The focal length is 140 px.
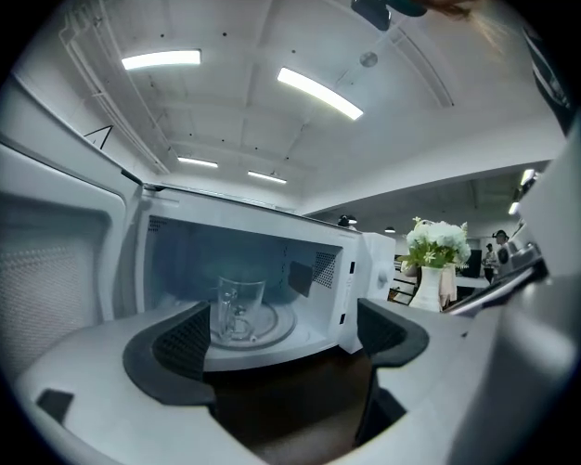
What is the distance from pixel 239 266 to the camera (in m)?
0.41

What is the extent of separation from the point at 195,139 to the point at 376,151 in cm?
520.0

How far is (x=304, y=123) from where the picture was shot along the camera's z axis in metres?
2.90

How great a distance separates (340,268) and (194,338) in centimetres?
22.5

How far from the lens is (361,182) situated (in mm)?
3090

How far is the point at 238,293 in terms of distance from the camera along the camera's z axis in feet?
0.58

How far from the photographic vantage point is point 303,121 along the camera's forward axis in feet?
9.38

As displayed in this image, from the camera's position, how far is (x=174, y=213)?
0.12 metres

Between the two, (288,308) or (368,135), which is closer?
(288,308)

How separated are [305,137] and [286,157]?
1141 millimetres

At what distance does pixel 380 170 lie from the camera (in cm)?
260.0

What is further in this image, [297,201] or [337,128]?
[297,201]

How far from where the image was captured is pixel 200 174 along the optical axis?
4.42 metres

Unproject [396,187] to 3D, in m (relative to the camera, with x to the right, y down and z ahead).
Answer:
(2.044, -0.876, 2.256)

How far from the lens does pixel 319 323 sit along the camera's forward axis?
24.7 centimetres

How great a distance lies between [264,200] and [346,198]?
3.13 metres

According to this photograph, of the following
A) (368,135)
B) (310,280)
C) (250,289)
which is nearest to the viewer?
(250,289)

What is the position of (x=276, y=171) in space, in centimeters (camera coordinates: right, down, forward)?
(-56.4, -242.4, 524.3)

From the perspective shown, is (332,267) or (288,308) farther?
(288,308)

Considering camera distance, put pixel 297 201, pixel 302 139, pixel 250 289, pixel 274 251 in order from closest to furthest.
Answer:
pixel 250 289, pixel 274 251, pixel 302 139, pixel 297 201

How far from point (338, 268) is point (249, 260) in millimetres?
281

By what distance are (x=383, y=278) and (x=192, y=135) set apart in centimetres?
537.7

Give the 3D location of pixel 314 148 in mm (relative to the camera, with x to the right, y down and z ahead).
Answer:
(707, -2485, 3771)
